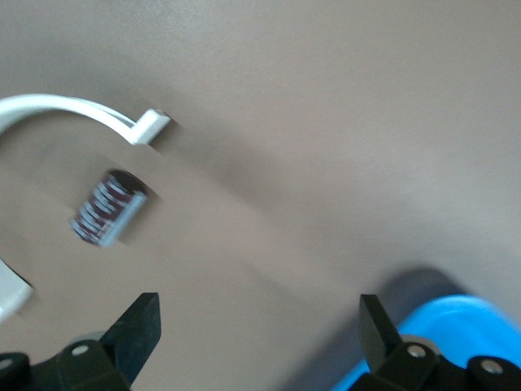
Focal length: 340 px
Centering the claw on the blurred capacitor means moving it ten centimetres to the left and four centimetres up.
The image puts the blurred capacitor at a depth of twenty-one centimetres.
